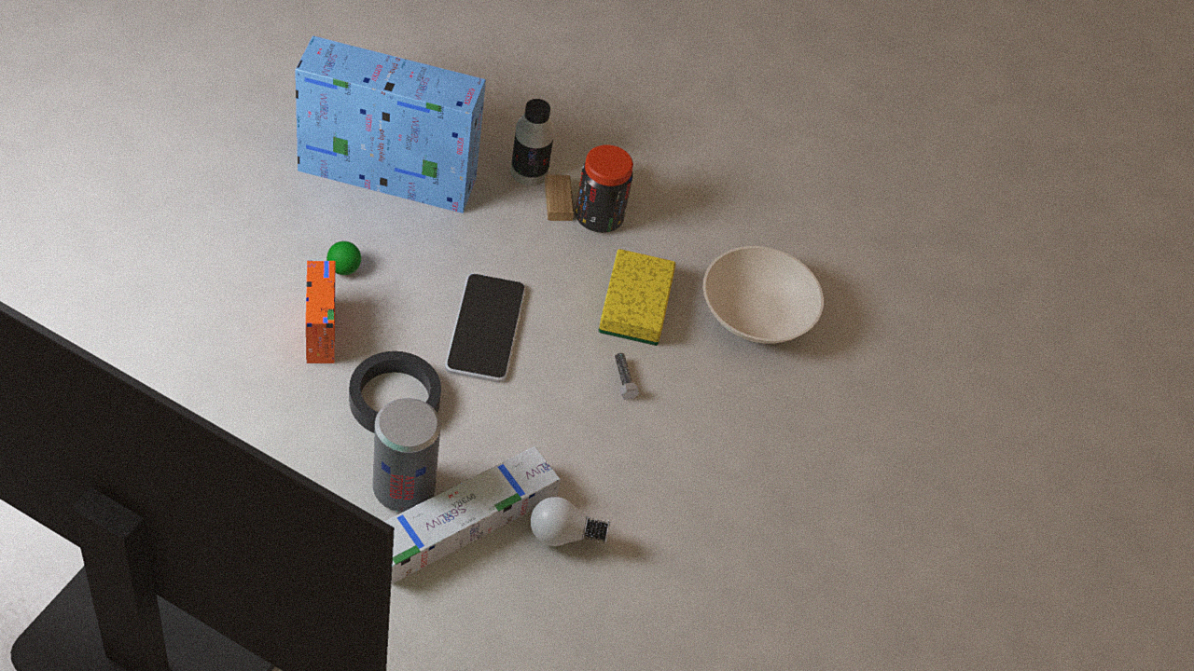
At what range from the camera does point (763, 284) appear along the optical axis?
1.98 meters

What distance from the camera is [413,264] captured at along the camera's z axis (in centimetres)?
194.1

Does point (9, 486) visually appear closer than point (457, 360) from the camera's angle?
Yes

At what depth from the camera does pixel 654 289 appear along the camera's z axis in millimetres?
1924

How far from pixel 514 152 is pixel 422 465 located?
50.4 centimetres

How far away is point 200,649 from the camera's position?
159.9cm

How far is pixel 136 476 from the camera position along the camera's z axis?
1327mm

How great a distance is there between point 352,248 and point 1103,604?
3.020 ft

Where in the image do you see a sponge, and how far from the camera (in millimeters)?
(637, 297), 1913 millimeters

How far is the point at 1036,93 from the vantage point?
226.6 centimetres

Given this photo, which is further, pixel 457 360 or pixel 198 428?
pixel 457 360

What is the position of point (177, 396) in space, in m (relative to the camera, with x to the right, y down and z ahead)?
(-0.454, 0.066, 1.786)

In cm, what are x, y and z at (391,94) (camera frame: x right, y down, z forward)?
(-23.3, -27.3, 187.2)

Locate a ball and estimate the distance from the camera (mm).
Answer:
[344,257], 1888 mm

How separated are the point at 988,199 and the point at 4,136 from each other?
1226 millimetres

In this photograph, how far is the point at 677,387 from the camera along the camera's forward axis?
73.97 inches

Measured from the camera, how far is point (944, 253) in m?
2.06

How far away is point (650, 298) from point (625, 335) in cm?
5.2

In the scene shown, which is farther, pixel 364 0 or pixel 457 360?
pixel 364 0
